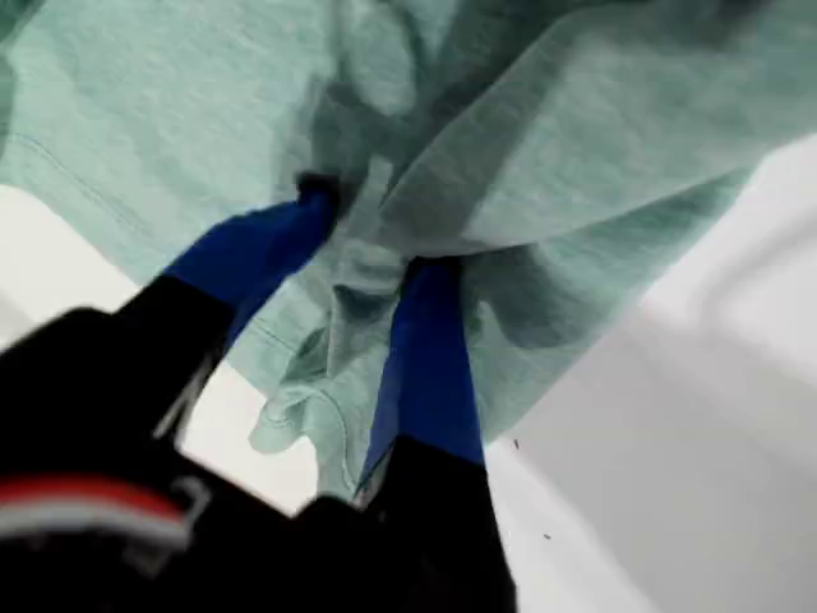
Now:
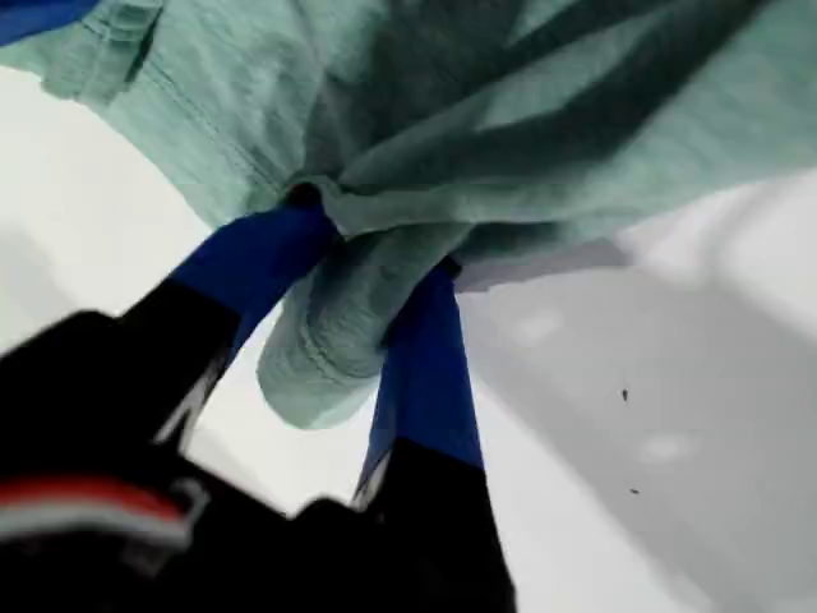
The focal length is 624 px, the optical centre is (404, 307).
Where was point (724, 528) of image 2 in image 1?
[650, 581]
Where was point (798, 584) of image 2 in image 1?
out of view
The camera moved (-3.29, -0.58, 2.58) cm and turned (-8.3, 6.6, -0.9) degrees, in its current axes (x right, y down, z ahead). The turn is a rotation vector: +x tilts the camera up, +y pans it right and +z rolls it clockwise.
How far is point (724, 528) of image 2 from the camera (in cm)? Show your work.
In image 1: (650, 581)
Lens distortion: small
With the camera's turn undone = (650, 581) rotated by (8.3, -6.6, 0.9) degrees = (557, 474)
Parallax in x = 557 - 724 = -167 px
Pixels from centre = 557 - 404 = 153 px
Depth = (focal length * move right - pixels from centre * move ahead) / parallax = (624 * (-3.29) - 153 * 2.58) / (-167) = (-2052.96 - 394.74) / (-167) = -2447.7 / (-167) = 14.7 cm
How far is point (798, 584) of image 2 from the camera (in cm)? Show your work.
In image 1: out of view, so can't triangulate
Depth by eye ≈ 14.8 cm
